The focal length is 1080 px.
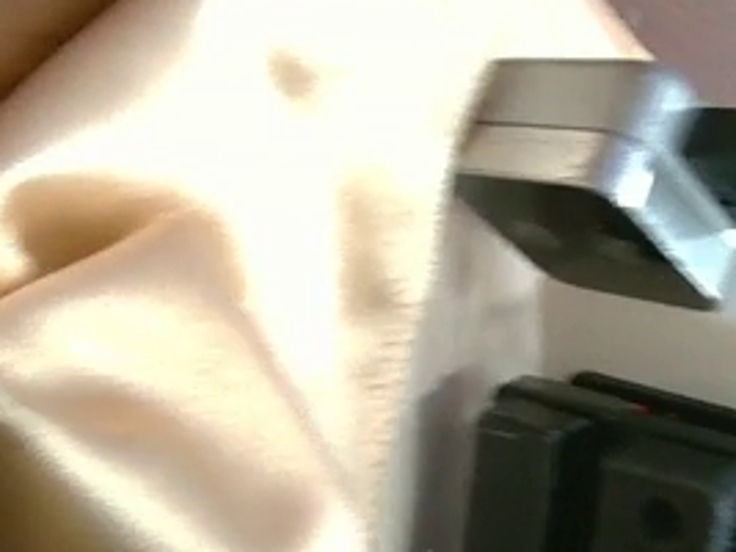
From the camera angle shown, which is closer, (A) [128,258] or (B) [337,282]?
(A) [128,258]

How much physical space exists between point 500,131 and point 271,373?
6.9cm

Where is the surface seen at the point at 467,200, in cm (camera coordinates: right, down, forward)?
(1.7, -1.3, 18.7)

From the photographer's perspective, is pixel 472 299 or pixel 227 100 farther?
pixel 472 299

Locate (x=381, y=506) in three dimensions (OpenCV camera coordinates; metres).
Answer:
(0.002, 0.039, 0.179)

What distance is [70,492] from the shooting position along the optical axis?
0.322ft

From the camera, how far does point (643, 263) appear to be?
0.564 ft

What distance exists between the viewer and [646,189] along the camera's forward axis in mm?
158

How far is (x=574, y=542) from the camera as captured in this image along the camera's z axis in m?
0.18

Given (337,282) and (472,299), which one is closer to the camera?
(337,282)

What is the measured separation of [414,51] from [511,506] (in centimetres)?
7.8

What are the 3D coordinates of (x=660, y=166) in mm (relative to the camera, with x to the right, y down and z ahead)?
(43, -16, 158)

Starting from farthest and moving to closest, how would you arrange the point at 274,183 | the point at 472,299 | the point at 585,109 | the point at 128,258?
the point at 472,299
the point at 585,109
the point at 274,183
the point at 128,258

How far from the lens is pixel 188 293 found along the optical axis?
0.12 metres

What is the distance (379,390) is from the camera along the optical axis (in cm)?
16.7

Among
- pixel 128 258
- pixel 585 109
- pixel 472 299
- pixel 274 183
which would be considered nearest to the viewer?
pixel 128 258

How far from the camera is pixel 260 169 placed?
0.458ft

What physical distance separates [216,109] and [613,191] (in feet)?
0.19

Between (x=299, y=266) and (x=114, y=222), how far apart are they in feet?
0.11

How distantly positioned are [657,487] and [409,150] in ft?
0.22

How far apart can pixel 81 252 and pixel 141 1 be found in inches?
1.21

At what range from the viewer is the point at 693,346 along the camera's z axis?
0.608ft

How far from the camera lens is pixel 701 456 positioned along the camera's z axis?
0.565ft
